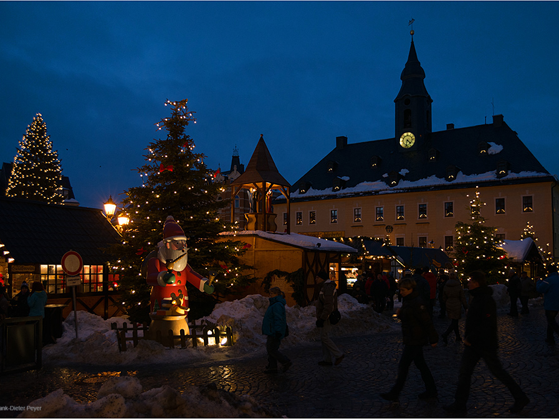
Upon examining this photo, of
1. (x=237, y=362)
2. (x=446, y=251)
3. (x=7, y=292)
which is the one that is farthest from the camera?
(x=446, y=251)

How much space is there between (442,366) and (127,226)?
10.2 m

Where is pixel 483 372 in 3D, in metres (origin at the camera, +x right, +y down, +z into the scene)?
(3.47, 2.78, 8.67)

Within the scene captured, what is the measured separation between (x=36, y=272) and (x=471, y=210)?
23653 mm

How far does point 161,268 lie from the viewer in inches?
463

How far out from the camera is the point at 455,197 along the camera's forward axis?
4419 centimetres

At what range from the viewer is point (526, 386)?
7.71m

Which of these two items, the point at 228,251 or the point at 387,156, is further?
the point at 387,156

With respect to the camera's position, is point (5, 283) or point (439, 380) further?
point (5, 283)

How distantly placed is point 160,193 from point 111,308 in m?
4.24

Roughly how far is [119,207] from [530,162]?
120 feet

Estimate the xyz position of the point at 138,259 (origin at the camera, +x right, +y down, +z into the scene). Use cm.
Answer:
(-427, 150, 1552)

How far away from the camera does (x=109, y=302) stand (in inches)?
653

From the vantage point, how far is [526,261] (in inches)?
1199

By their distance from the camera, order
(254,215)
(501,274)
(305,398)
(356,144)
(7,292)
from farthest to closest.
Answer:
(356,144) → (501,274) → (254,215) → (7,292) → (305,398)

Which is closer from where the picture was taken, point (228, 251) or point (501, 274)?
point (228, 251)

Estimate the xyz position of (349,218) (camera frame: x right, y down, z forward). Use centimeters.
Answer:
(681, 84, 4936)

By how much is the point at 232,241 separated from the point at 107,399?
10726 millimetres

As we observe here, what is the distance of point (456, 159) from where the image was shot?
45899 mm

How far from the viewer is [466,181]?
43.7 metres

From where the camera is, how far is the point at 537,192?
40974 mm

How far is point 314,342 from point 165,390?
6.96m

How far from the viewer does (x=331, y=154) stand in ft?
180
